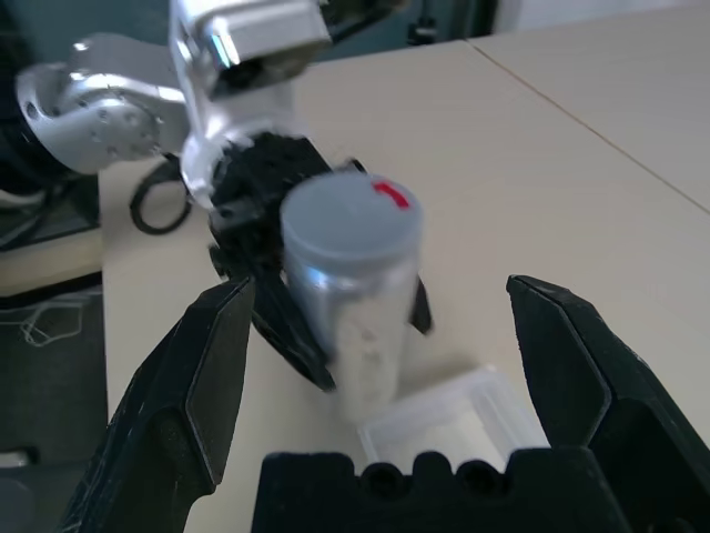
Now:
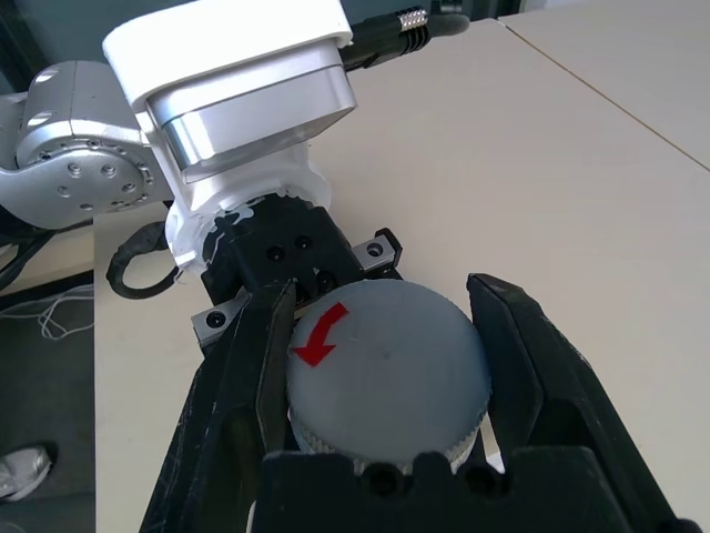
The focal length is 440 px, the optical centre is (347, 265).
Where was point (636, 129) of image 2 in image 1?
[587, 134]
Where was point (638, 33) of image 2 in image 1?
[591, 56]
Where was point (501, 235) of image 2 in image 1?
[466, 219]
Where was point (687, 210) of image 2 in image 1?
[628, 200]
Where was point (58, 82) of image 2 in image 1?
[95, 56]
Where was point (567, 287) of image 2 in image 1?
[522, 261]
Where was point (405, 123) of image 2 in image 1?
[382, 127]
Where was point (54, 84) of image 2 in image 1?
[92, 57]
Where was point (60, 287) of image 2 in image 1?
[45, 294]
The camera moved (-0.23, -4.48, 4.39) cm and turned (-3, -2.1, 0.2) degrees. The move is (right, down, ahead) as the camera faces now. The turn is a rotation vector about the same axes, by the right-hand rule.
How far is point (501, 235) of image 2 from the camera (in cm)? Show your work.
Same point in image 1: (466, 219)
Lens distortion: small
Without the rotation = (466, 219) rotated by (3, 2.1, -0.2) degrees = (484, 194)
Disparity in y = 194 - 235 = -41 px
Pixels from centre = 194 - 265 = -71 px
Depth = (focal length × move down - pixels from centre × move ahead) / disparity = (440 × (-4.48) - (-71) × 4.39) / (-41) = (-1971.2 - (-311.69)) / (-41) = -1659.51 / (-41) = 40.5 cm
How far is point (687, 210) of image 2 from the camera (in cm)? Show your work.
Same point in image 1: (628, 200)
Lens distortion: small
Without the rotation = (628, 200) rotated by (3, 2.1, -0.2) degrees = (654, 173)
Disparity in y = 173 - 210 = -37 px
Pixels from centre = 173 - 265 = -92 px
Depth = (focal length × move down - pixels from centre × move ahead) / disparity = (440 × (-4.48) - (-92) × 4.39) / (-37) = (-1971.2 - (-403.88)) / (-37) = -1567.32 / (-37) = 42.4 cm
